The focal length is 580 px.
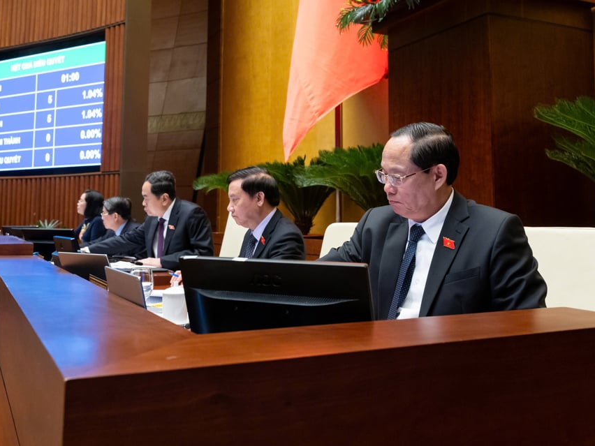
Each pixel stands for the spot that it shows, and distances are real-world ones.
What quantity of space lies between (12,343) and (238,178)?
6.31 ft

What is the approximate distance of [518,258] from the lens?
1507 mm

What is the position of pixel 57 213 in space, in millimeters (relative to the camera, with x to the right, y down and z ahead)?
(-3105, -127, 7397)

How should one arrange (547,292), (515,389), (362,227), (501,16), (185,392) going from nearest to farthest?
(185,392) < (515,389) < (547,292) < (362,227) < (501,16)

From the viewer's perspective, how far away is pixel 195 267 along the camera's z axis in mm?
1098

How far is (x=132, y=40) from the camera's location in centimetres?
698

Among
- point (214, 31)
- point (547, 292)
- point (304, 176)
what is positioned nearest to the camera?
point (547, 292)

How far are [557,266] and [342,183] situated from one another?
1.67m

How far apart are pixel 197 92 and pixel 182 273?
749 cm

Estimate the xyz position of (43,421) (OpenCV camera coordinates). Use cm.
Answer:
(-26, 20, 58)

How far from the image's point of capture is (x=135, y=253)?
462 centimetres

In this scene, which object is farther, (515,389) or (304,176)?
(304,176)

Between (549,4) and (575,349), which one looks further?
(549,4)

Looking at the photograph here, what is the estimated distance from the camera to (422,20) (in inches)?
114

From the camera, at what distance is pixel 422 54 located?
9.58ft

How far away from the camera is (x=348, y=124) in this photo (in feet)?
15.2

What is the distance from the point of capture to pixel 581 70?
2.73m

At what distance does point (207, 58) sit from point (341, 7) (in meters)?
4.35

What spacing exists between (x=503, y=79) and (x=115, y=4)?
19.4 ft

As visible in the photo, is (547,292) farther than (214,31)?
No

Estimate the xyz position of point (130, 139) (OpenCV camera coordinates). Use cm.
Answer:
(-201, -101, 692)

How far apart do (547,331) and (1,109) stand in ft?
27.5

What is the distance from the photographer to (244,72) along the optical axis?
6069 mm
